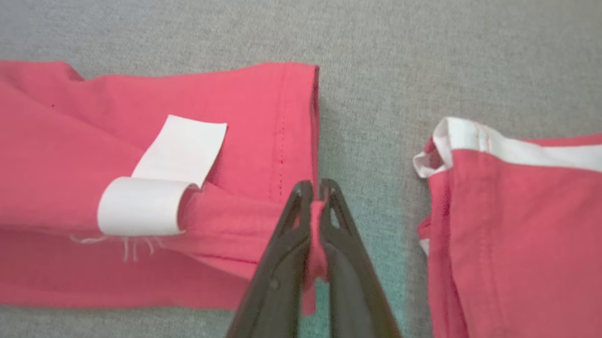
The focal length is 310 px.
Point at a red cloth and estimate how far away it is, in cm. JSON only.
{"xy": [26, 132], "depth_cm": 12.9}
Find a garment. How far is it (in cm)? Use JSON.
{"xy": [567, 230], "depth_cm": 11.1}
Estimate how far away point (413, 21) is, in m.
0.192
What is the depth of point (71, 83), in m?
0.156
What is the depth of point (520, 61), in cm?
17.8
